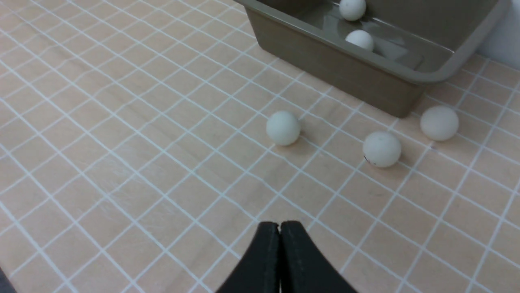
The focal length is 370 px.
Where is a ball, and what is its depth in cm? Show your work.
Position in the image: (439, 119)
Endpoints: (439, 106), (439, 141)
Size in the image = 141 − 106 = 35 px
True size ≈ 3.9 cm
Distance from the camera = focal length × true size / size in the image = 370 × 3.9 / 35 = 41.2 cm
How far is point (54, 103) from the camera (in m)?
0.496
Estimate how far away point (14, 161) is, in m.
0.436
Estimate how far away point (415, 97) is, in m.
0.408
